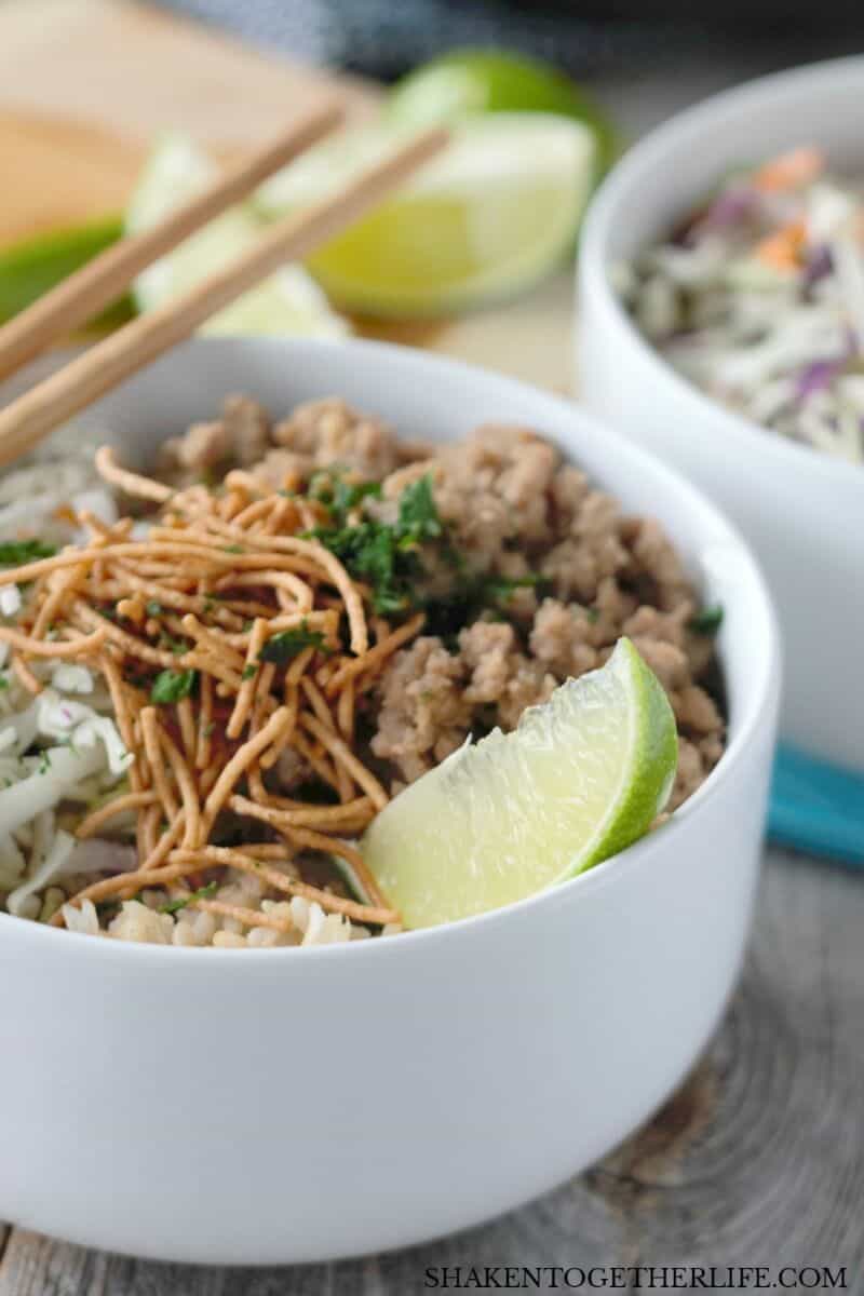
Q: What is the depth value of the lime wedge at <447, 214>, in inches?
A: Maybe 17.7 in.
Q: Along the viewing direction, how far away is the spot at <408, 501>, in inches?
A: 12.5 in.
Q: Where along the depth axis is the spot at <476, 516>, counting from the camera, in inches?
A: Roughly 12.5 in from the viewpoint.
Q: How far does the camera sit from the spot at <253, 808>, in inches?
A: Close to 11.5 in.
